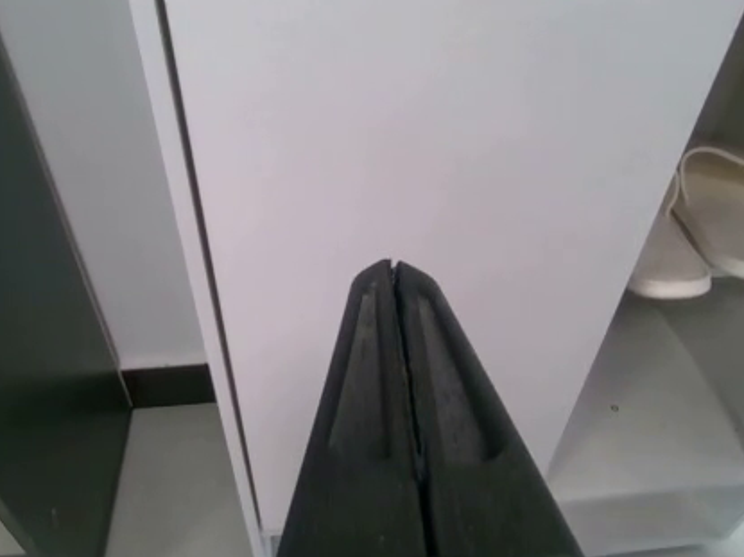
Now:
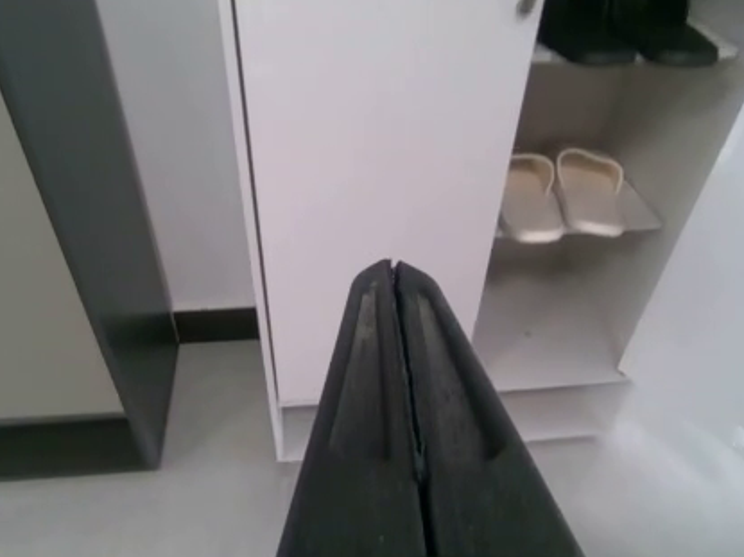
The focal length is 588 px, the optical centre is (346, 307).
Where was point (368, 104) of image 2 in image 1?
[427, 66]
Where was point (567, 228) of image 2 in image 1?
[713, 272]
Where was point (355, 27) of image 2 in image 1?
out of view
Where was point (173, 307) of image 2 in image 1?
[120, 364]
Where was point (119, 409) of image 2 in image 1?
[20, 548]
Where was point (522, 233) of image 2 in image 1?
[649, 283]
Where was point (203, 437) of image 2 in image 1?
[160, 554]
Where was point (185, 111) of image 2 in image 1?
[119, 94]
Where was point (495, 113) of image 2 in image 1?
[665, 85]
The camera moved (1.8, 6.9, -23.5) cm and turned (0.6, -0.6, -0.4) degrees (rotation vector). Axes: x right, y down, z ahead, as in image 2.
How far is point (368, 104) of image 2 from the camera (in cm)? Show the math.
Match in image 1: (427, 66)
Lens distortion: small
Corrected for the turn = (427, 66) rotated by (-0.6, 0.6, 0.4) degrees = (435, 73)
Parallax in x = 435 − 368 = 67 px
Pixels from centre = 435 − 346 = 89 px
Depth = (focal length × move right − pixels from centre × move ahead) ÷ parallax = (588 × 1.8 − 89 × (-23.5)) ÷ 67 = (1058.4 − (-2091.5)) ÷ 67 = 3149.9 ÷ 67 = 47.0 cm
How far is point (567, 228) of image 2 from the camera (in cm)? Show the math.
Match in image 1: (713, 272)
Lens distortion: small
Corrected for the turn = (713, 272) rotated by (-0.6, 0.6, 0.4) degrees = (722, 281)
Parallax in x = 722 − 567 = 155 px
Pixels from centre = 722 − 346 = 376 px
Depth = (focal length × move right − pixels from centre × move ahead) ÷ parallax = (588 × 1.8 − 376 × (-23.5)) ÷ 155 = (1058.4 − (-8836)) ÷ 155 = 9894.4 ÷ 155 = 63.8 cm
